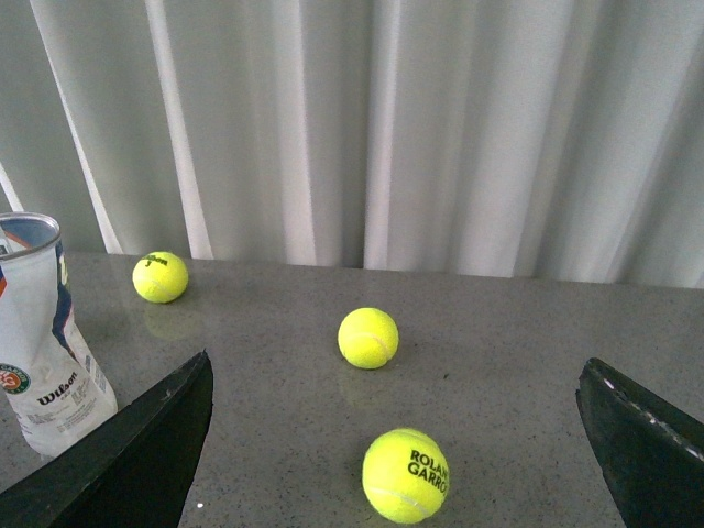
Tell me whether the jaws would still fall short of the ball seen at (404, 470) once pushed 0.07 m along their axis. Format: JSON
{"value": true}
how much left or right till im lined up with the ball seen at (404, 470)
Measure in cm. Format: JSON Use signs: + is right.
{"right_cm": 2.9}
